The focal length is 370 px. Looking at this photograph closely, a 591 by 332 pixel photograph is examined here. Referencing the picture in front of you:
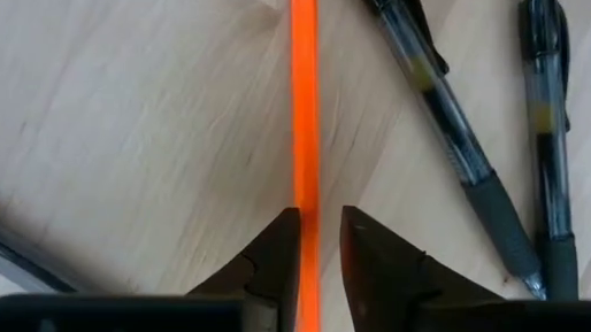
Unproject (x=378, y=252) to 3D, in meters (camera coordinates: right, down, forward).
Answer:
(0.017, 0.017, 0.076)

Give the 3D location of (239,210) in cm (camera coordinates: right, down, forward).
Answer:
(-1.7, 1.3, 11.2)

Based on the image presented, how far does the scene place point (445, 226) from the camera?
0.409ft

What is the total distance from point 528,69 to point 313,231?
86 mm

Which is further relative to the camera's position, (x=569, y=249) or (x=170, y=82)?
(x=569, y=249)

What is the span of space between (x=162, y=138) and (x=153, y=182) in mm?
13

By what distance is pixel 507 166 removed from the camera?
0.13m

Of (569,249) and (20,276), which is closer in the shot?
(20,276)

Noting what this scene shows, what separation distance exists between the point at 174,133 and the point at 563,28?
0.401 ft

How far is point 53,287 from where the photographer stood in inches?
4.00

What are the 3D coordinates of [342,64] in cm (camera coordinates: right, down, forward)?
(1.4, -3.0, 11.1)

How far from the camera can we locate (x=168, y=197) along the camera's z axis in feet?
0.35

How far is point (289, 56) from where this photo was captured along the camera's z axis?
0.354 ft

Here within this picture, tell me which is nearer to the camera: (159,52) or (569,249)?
(159,52)

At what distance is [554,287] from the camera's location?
12.6 centimetres

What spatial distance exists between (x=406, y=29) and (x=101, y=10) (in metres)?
0.09

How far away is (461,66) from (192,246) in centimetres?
10.0

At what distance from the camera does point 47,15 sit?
3.75 inches

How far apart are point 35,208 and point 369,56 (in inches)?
4.16

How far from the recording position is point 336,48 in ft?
0.36

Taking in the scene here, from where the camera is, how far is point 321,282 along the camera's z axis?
119mm
